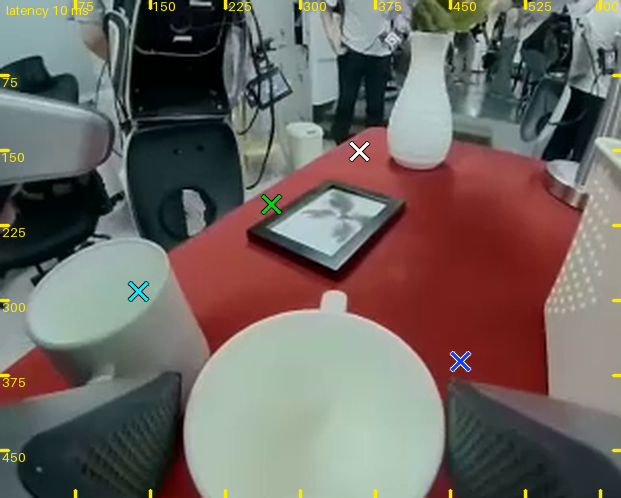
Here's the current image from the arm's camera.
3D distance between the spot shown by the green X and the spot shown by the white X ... 225 millimetres
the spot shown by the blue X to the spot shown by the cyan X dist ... 205 millimetres
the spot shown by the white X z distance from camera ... 517 millimetres
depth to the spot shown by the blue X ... 195 millimetres
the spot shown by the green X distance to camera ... 379 millimetres
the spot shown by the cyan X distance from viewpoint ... 133 millimetres
